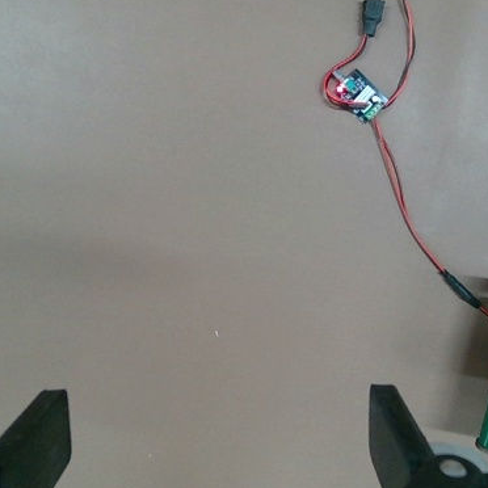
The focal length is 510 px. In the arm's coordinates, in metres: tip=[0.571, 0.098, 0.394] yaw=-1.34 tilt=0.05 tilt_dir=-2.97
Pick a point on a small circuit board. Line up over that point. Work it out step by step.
Small circuit board: pixel (360, 93)
Where the gripper would land: (246, 212)
Gap right in the picture: about 0.122 m
Gap up in the picture: about 0.126 m
Picture right, in the arm's axes = (cos(yaw), sin(yaw)) = (cos(-1.34), sin(-1.34)) = (0.229, -0.973)
Picture up, in the arm's axes = (-sin(yaw), cos(yaw)) = (0.973, 0.229)
Move = gap right * picture right + gap up * picture up = 0.122 * (0.229, -0.973) + 0.126 * (0.973, 0.229) = (0.151, -0.090) m
Goal = tip + move = (0.571, 0.098) + (0.151, -0.090) = (0.722, 0.008) m
Distance to move = sqrt(0.151^2 + (-0.090)^2) = 0.176 m
Already lined up (within 0.02 m)? 0.176 >= 0.02, so no
